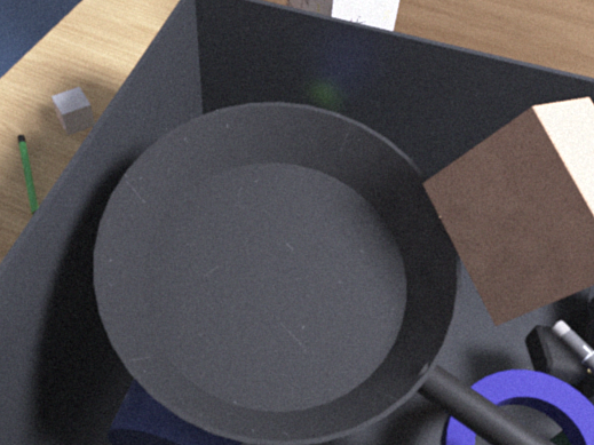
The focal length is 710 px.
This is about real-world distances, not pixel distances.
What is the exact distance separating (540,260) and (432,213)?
0.294ft

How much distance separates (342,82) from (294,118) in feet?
0.400

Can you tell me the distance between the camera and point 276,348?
0.479 metres

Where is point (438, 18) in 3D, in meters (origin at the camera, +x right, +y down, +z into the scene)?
(0.192, -0.276, 0.970)

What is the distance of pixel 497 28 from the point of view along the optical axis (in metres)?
0.944

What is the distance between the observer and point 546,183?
0.418m

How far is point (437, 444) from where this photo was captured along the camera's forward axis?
1.780 feet

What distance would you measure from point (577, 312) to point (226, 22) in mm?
393

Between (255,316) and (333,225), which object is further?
(333,225)

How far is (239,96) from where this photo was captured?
0.675 meters

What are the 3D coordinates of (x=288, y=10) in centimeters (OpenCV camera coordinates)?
(-0.7, -17.3, 58.1)

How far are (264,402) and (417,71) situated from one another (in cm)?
29.9

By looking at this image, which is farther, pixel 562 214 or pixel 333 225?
pixel 333 225

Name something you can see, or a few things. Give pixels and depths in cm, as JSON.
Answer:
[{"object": "pen", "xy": [28, 173], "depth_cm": 67.2}, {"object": "plug", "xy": [553, 357], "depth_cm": 51.1}]

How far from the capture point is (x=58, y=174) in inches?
26.88

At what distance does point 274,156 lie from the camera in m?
0.536

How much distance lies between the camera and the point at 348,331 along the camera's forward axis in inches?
19.26
